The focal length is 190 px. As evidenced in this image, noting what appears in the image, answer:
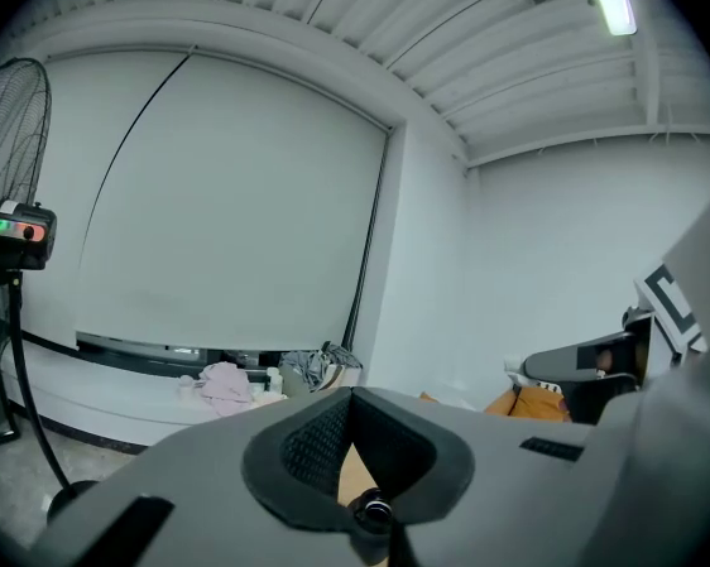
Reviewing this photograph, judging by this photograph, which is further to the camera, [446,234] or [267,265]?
[446,234]

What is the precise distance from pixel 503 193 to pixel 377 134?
1220 millimetres

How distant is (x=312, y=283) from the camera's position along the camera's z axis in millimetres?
1116

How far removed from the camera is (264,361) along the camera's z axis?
1.162m

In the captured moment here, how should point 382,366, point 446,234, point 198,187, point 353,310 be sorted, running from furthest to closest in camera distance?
point 446,234, point 353,310, point 382,366, point 198,187

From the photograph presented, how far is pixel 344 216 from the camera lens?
121.3 centimetres

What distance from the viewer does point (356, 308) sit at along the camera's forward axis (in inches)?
50.93

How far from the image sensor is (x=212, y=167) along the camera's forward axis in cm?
75.5

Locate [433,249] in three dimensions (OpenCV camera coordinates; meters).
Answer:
(0.594, -0.262, 1.376)

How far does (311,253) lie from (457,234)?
1.292 meters

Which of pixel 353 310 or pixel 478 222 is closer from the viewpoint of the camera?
pixel 353 310

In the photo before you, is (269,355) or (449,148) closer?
(269,355)

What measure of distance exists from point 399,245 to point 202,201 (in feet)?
3.679

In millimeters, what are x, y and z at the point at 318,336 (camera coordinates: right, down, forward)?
(-228, 335, 1158)

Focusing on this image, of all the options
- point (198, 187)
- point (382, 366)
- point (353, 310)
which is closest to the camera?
point (198, 187)

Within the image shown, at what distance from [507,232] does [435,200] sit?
0.697 metres

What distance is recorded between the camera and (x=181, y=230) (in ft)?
2.307

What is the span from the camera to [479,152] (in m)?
1.478

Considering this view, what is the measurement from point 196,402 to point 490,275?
7.003 ft

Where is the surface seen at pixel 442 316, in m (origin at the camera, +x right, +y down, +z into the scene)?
(0.720, 0.263, 1.467)

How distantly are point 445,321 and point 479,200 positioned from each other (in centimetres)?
121.4

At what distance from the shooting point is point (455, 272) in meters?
1.557

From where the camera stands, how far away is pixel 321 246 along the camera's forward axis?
1135 mm
